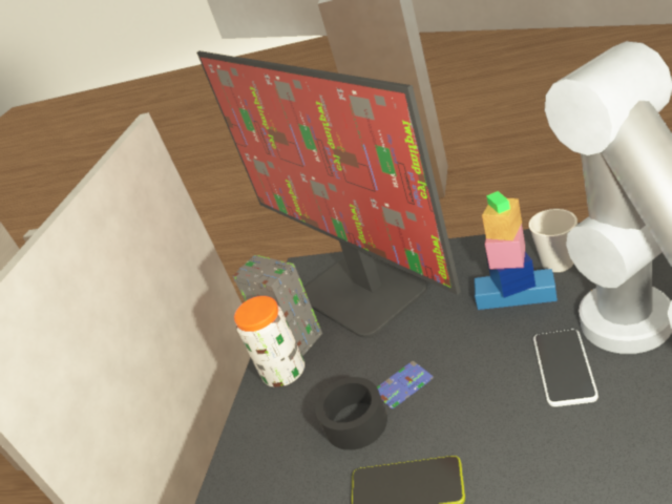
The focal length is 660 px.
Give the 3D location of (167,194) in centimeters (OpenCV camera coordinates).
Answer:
(-33.6, -11.4, 132.6)

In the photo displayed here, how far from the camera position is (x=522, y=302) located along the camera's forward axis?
112.5 cm

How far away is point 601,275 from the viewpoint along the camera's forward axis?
0.93 meters

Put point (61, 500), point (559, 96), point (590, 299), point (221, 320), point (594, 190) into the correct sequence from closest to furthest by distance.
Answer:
point (559, 96) → point (594, 190) → point (61, 500) → point (590, 299) → point (221, 320)

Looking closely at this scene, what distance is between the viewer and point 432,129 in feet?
9.25

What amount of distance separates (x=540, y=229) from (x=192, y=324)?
0.71m

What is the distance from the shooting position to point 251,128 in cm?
122.0

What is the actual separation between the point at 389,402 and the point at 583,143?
484mm

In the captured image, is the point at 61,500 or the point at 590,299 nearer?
the point at 61,500

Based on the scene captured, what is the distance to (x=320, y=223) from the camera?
48.29 inches

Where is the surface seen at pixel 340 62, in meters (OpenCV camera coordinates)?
(0.019, -0.753, 2.641)

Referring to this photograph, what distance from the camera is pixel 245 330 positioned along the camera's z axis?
3.494 feet

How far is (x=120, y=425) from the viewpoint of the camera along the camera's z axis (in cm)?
110.9

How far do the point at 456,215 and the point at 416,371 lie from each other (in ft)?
5.93

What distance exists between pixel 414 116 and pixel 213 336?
785 millimetres

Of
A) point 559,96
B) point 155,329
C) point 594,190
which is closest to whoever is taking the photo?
point 559,96

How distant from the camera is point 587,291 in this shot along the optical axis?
3.643ft

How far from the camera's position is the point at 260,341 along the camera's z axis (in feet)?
3.51

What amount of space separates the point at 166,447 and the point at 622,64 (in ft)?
3.21

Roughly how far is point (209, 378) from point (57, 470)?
0.46m

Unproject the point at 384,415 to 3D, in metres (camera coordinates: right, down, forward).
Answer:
(0.074, 0.247, 1.004)

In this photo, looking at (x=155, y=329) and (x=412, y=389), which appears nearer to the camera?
(x=412, y=389)
